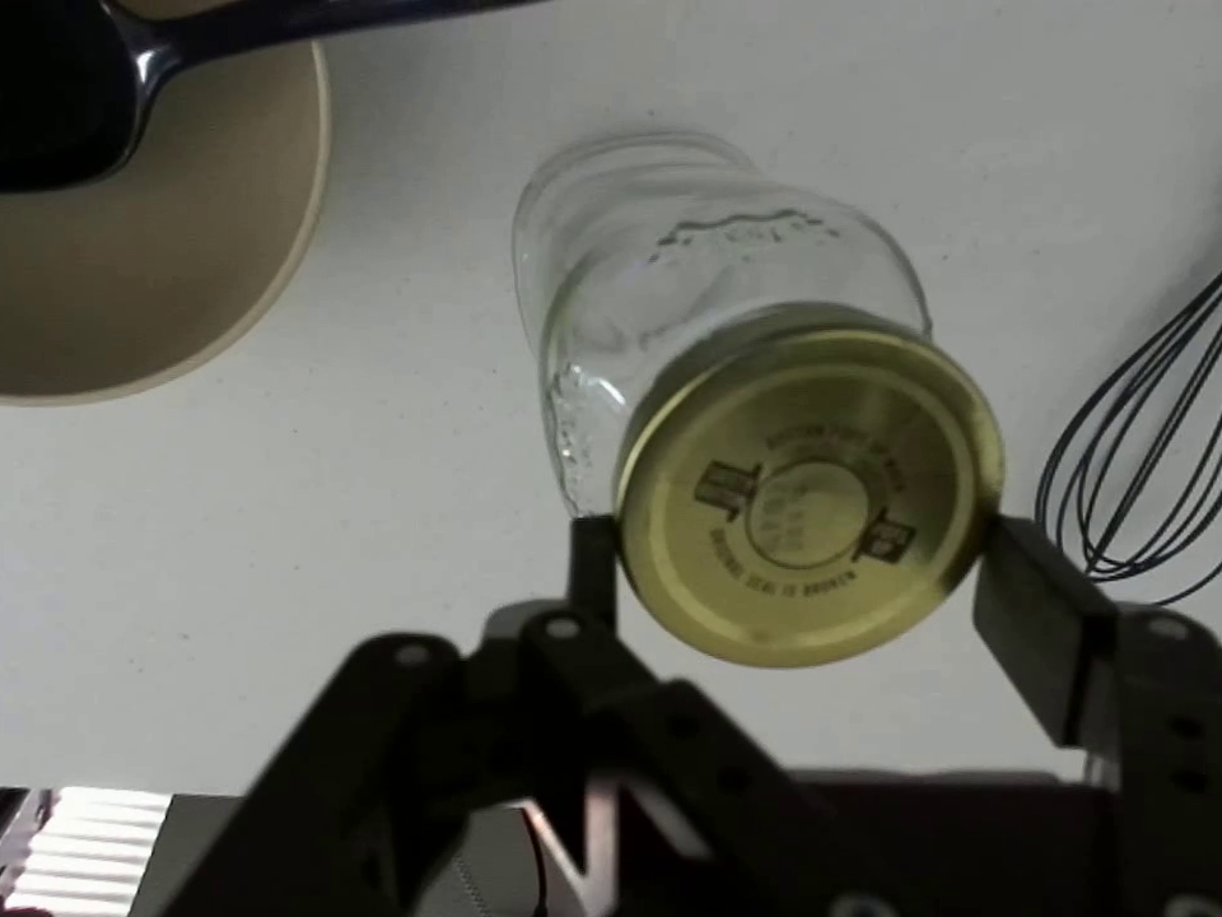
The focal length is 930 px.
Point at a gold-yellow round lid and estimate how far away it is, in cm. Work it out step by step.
Pixel: (814, 447)
Edges: (621, 533), (999, 441)
Apparent span = √((999 - 621)² + (533 - 441)²) = 389 px
True span ≈ 6.6 cm
Depth = focal length · true span / apparent span = 930 · 6.6 / 389 = 15.8 cm
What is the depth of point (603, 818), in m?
0.101
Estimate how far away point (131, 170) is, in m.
0.264
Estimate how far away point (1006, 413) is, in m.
0.355
